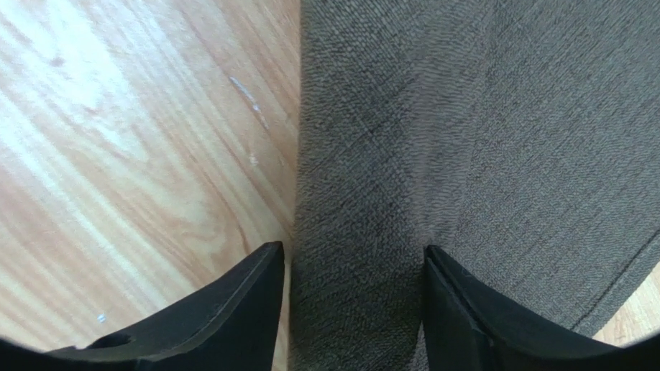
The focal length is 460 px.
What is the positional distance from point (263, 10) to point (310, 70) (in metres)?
0.030

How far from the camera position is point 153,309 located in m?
0.152

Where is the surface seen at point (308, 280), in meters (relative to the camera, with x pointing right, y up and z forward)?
(-0.006, -0.028, 0.136)

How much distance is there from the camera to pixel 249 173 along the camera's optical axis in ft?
0.492

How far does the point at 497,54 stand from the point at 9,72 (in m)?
0.148

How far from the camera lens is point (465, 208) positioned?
0.162 meters

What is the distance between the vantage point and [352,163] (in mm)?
130

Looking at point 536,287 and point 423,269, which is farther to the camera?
point 536,287

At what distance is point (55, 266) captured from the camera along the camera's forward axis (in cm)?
14.4

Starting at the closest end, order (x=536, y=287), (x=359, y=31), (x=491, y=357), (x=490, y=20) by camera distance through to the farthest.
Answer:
(x=491, y=357) → (x=359, y=31) → (x=490, y=20) → (x=536, y=287)

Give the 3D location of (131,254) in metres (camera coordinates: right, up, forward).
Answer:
(-0.062, -0.022, 0.148)

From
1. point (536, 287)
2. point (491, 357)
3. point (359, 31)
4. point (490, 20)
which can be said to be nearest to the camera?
point (491, 357)

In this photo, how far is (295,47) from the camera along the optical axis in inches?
5.73

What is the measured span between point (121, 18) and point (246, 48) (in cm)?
3.6

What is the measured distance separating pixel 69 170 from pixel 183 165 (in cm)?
3.2

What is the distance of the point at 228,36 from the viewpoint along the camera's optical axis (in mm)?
141

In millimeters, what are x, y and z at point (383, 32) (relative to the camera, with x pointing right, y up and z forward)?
(15, 41, 127)

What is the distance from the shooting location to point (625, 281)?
0.183m

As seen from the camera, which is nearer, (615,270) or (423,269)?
(423,269)

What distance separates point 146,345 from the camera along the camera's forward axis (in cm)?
7.1

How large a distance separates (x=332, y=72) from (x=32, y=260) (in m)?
0.107

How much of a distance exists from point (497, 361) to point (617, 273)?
150mm

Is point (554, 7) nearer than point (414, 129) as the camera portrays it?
No
